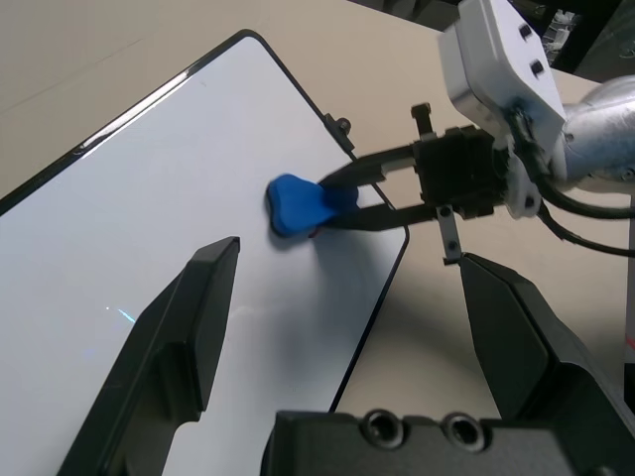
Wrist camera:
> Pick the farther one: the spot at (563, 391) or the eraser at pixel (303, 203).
eraser at pixel (303, 203)
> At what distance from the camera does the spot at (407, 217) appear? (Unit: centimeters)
26.9
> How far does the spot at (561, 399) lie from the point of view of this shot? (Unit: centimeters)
8.1
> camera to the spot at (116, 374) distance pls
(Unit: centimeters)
7.0
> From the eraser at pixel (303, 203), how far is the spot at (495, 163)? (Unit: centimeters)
13.2
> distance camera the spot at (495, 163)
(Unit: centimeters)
22.8
